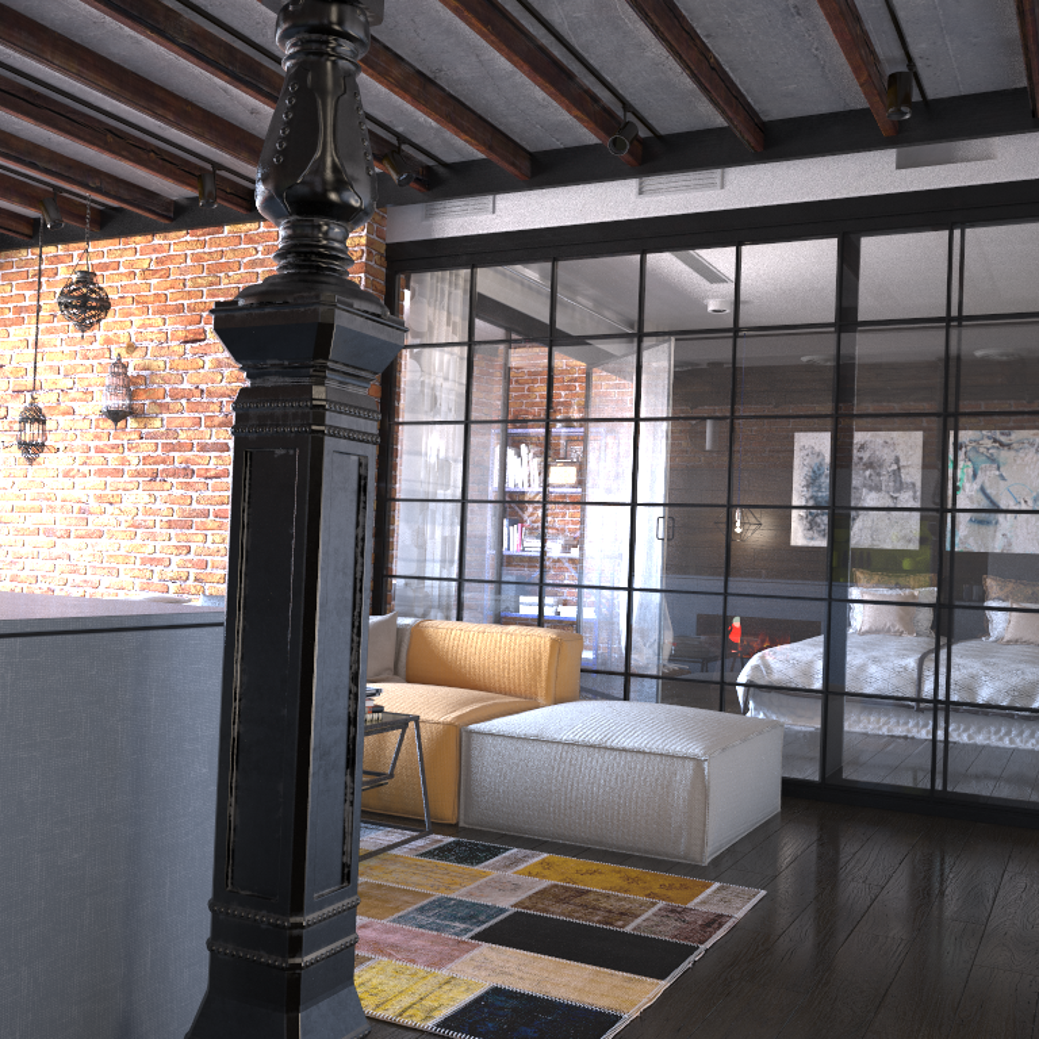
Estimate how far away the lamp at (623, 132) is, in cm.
466.2
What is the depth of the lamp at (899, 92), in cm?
417.6
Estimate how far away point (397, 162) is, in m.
5.11
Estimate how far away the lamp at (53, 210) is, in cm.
611.0
